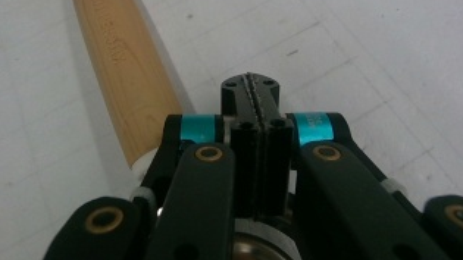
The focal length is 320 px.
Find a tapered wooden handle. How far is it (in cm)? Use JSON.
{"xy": [112, 38], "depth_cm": 11.1}
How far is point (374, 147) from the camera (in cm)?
10.4
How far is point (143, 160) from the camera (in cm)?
8.7
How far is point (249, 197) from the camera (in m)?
0.075
